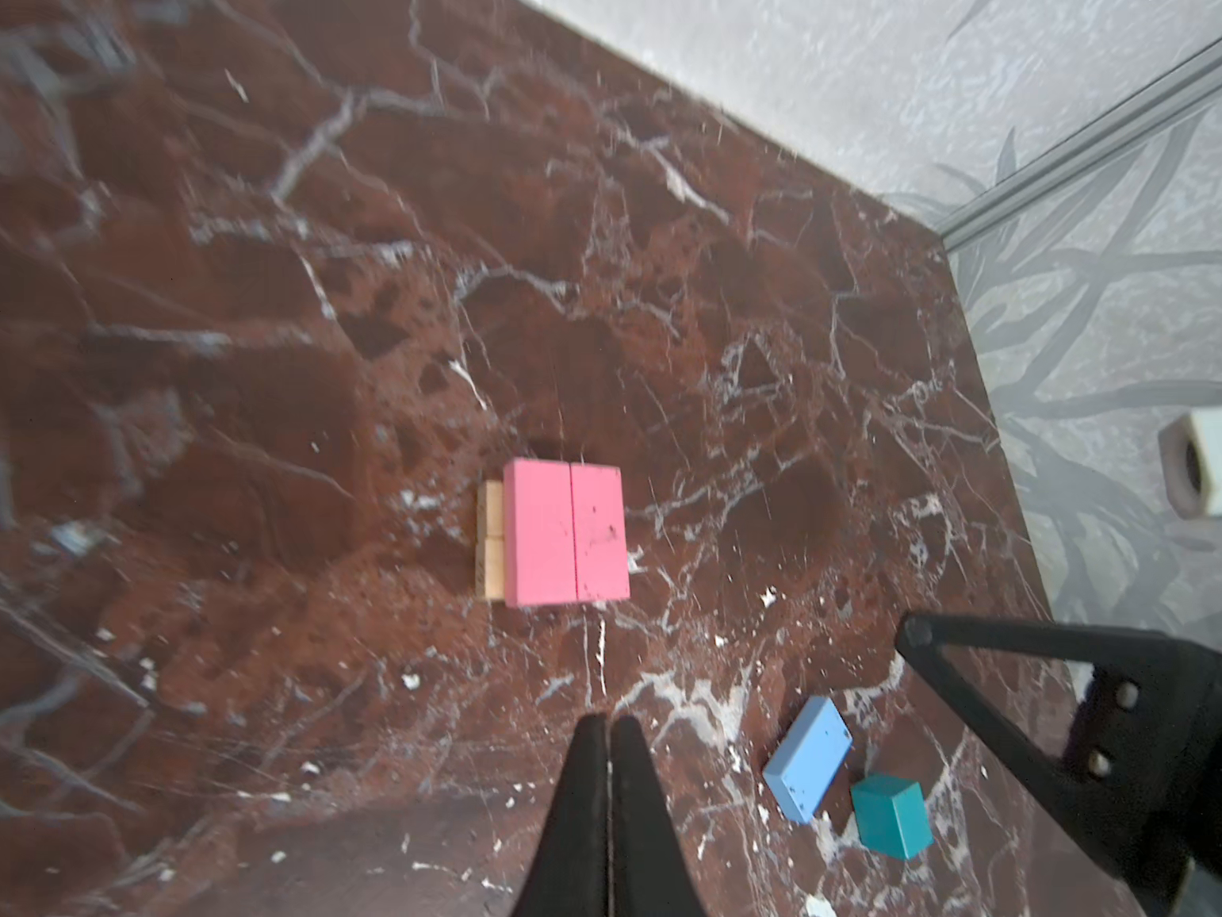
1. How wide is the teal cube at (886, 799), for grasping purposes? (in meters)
About 0.040 m.
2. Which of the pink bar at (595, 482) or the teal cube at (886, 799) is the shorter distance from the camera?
The pink bar.
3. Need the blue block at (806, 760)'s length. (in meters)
About 0.063 m.
